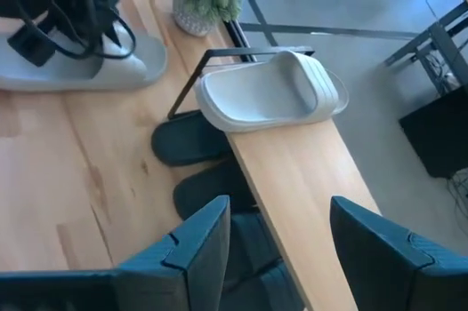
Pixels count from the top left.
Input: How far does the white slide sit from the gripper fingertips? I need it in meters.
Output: My estimate: 0.304 meters.
